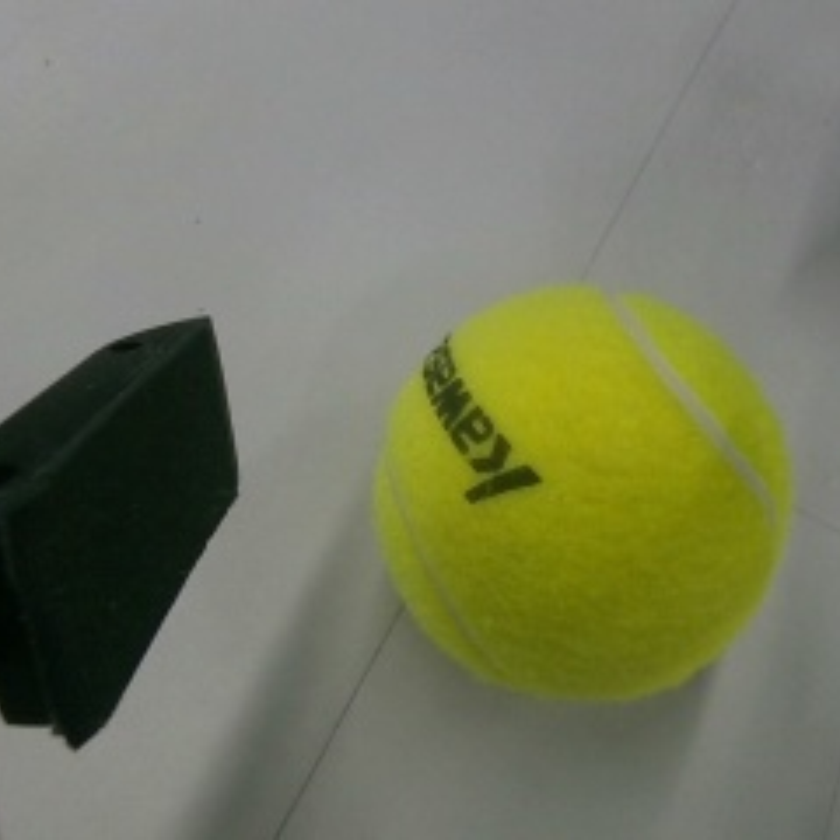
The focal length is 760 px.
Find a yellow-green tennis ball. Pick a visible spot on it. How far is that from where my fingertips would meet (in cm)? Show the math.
Where the fingertips would meet: at (558, 387), depth ≈ 10.8 cm
Yellow-green tennis ball: at (582, 488), depth ≈ 9.5 cm
Ahead = object depth - fingertip depth = 9.5 - 10.8 = -1.3 cm
Right of the fingertips ≈ 0.2 cm
Down from the fingertips ≈ 1.3 cm
Total distance = sqrt(ahead^2 + right^2 + down^2) = sqrt((-1.3)^2 + 0.2^2 + 1.3^2) = 1.8 cm
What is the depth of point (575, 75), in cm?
21.7
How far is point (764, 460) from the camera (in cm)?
10.6
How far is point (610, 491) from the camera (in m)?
0.095
